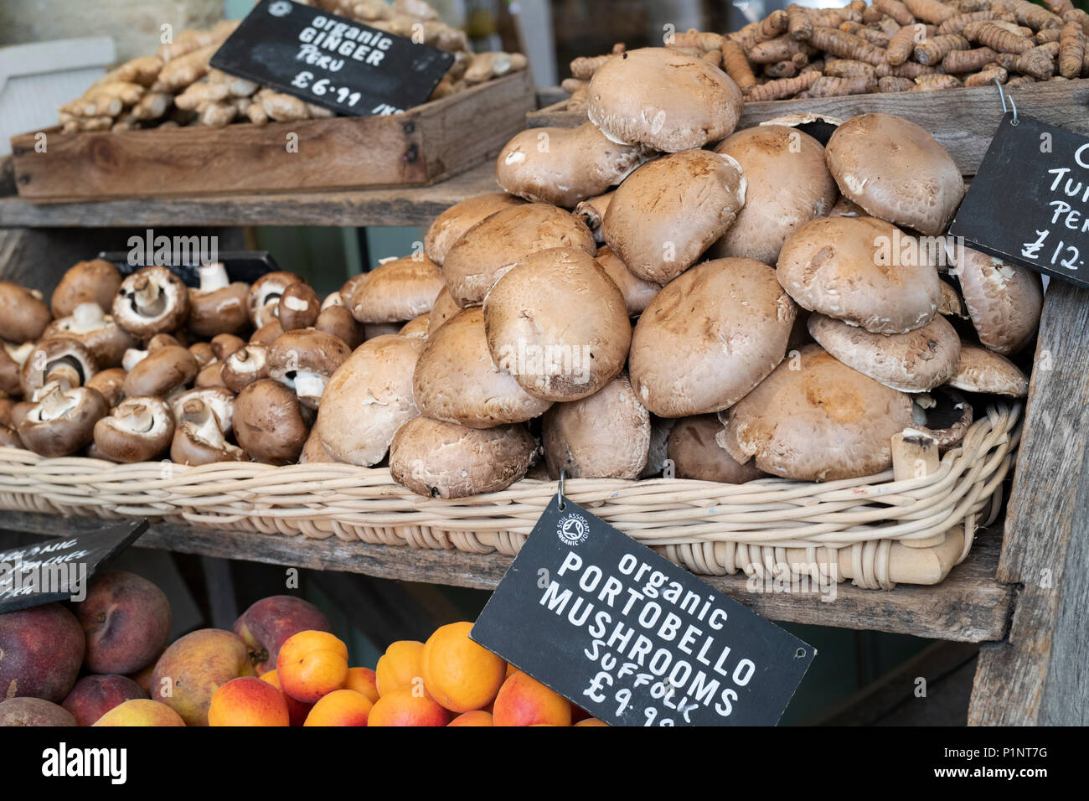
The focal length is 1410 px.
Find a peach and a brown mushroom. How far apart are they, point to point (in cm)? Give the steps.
Peach: at (123, 622), depth ≈ 84.2 cm
Brown mushroom: at (710, 337), depth ≈ 72.7 cm
Offset in the image plane ≈ 37.5 cm
Depth offset = 84.2 - 72.7 = 11.5 cm
Total distance = √(offset in the image plane² + depth offset²) = √(37.5² + 11.5²) = 39.2 cm
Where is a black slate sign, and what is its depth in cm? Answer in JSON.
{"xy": [634, 631], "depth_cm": 71.2}
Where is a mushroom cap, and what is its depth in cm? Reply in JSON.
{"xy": [816, 420], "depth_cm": 72.3}
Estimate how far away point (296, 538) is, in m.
0.874
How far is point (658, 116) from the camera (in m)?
0.793
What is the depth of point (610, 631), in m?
0.714
